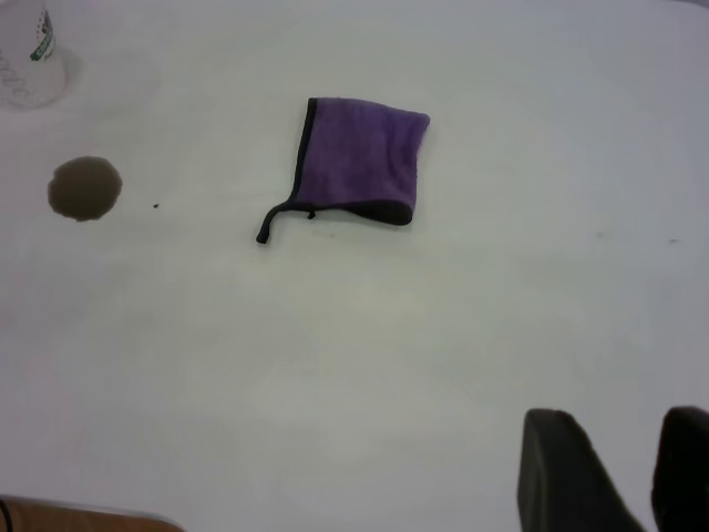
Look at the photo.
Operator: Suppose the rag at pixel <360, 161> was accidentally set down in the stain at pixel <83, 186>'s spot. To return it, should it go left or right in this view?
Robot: right
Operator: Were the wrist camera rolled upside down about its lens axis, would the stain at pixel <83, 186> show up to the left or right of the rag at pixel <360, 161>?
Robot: right
